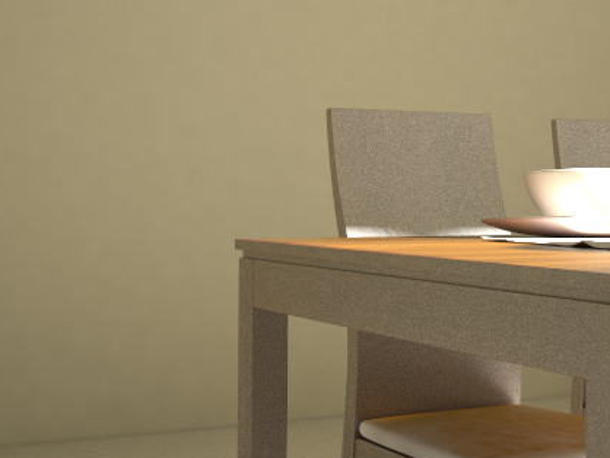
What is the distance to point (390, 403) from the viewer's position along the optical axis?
2.29m

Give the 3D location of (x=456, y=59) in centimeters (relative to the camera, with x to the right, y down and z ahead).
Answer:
(61, -69, 520)

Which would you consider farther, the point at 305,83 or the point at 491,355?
the point at 305,83

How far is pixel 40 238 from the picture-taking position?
4.57 metres

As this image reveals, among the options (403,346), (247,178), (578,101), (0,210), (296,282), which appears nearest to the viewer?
(296,282)

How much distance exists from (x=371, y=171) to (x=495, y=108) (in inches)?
119

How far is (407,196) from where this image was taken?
2371 millimetres

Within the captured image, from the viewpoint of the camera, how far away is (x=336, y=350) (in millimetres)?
5028

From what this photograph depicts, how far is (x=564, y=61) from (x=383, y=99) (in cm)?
89

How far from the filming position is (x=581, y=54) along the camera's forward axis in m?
5.45

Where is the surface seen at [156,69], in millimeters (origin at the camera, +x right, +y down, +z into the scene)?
(-531, -578, 4716)

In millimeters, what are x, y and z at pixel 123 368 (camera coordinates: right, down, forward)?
(-636, 489, 4702)

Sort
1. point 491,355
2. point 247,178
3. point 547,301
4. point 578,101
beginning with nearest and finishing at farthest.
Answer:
1. point 547,301
2. point 491,355
3. point 247,178
4. point 578,101

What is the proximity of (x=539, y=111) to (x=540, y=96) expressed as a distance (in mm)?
62

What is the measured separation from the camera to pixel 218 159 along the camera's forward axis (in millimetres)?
4819

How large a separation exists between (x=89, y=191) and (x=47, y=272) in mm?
311

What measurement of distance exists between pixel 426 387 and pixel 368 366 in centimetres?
13

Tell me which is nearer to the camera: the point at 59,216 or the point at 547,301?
the point at 547,301

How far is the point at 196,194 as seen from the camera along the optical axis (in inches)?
188

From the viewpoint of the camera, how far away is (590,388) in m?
1.20

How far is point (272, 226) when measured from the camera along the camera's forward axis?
4.91m

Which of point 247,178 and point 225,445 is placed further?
point 247,178

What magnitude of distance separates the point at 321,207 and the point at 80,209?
36.1 inches
